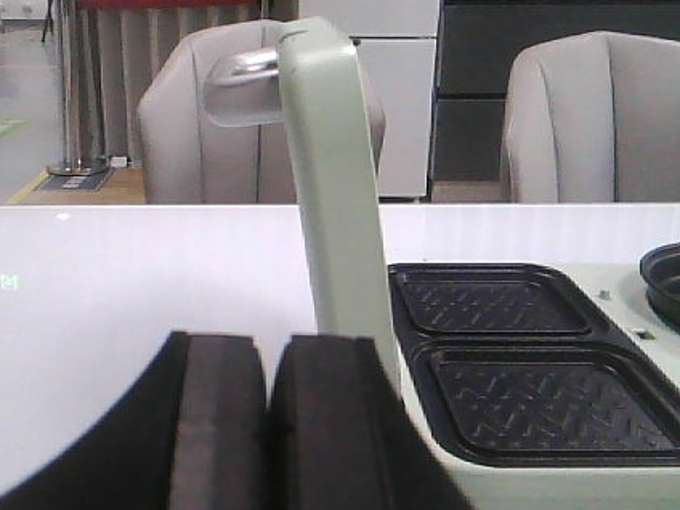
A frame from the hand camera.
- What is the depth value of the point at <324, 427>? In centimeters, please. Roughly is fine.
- 9 centimeters.
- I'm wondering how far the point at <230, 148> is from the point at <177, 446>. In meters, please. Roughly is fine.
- Estimated: 1.56 meters.
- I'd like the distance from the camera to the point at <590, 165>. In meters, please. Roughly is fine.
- I'd say 1.42 meters.
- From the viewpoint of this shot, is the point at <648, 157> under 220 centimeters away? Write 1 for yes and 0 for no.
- 1
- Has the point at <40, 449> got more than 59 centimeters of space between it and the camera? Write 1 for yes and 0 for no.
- 0
